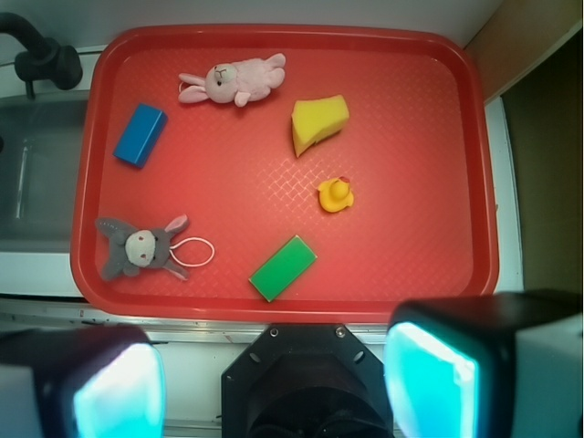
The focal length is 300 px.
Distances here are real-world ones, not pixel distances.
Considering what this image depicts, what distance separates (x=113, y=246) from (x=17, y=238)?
0.137 m

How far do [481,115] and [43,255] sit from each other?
18.61 inches

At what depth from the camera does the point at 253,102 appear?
306 millimetres

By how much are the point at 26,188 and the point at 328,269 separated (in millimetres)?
333

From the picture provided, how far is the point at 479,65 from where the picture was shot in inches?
11.66

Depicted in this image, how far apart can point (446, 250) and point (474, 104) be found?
0.152 meters

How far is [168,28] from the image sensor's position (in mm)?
302

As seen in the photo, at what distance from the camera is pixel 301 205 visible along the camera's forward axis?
0.293 m

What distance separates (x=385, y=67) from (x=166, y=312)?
32.7 centimetres

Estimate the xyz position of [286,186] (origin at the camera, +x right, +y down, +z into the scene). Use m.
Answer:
(0.008, -0.036, 0.296)

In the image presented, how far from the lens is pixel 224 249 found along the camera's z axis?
0.288 metres

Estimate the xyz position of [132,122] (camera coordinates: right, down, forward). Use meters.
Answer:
(-0.144, -0.100, 0.293)

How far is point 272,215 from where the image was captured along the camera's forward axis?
0.291 m

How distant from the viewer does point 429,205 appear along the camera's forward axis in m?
0.294

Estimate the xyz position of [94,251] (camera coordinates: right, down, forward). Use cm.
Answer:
(-17.9, 2.7, 28.8)

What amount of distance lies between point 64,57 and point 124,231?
0.647 feet

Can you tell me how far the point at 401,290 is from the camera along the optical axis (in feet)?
0.936

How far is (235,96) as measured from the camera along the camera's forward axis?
296 millimetres
